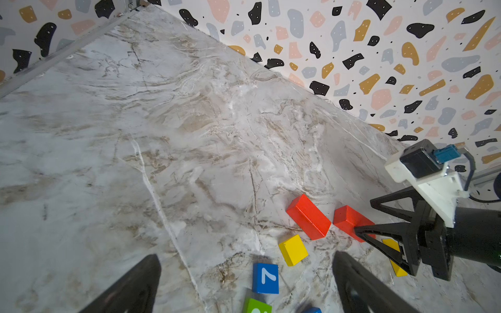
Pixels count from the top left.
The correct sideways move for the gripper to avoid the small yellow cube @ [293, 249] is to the left.
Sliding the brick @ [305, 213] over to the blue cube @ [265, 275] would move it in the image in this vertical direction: down.
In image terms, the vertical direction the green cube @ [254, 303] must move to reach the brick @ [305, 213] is up.
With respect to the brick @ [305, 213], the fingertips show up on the left side of the frame.
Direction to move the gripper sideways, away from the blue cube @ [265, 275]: left.
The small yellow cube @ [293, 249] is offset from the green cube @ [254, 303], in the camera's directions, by 5.6 cm right, 3.7 cm up and 4.7 cm forward.
